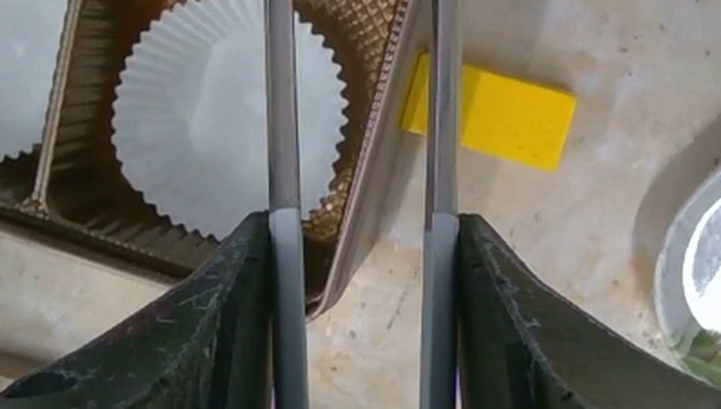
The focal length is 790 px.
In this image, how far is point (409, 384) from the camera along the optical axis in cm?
29.1

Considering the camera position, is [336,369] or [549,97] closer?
[549,97]

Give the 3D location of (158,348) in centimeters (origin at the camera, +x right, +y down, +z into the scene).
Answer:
(-2.2, 1.5, 8.7)

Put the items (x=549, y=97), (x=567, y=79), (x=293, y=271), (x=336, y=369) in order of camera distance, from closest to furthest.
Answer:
(x=293, y=271)
(x=549, y=97)
(x=567, y=79)
(x=336, y=369)

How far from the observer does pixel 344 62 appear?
24.5 cm

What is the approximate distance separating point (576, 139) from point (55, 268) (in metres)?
0.200

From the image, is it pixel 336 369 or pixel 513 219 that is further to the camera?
pixel 336 369

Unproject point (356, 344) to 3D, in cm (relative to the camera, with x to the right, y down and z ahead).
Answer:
(-0.1, 5.0, 29.1)

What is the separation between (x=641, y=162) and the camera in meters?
0.258

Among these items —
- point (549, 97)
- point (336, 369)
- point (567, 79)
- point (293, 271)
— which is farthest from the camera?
point (336, 369)

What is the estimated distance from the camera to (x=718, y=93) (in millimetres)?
248

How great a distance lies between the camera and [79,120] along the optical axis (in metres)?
0.250

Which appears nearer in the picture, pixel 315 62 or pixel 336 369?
pixel 315 62

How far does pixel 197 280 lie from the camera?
0.359 ft

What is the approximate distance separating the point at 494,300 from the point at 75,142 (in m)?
0.187

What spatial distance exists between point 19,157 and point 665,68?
217mm

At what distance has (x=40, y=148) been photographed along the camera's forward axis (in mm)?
266

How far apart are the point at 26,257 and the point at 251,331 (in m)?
0.231

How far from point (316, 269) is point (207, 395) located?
0.160 metres

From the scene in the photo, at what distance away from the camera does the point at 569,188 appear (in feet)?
0.867

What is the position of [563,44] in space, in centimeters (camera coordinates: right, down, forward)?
(6.8, -5.3, 25.4)

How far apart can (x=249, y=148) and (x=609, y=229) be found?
12.4 centimetres

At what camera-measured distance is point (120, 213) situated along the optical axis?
259mm
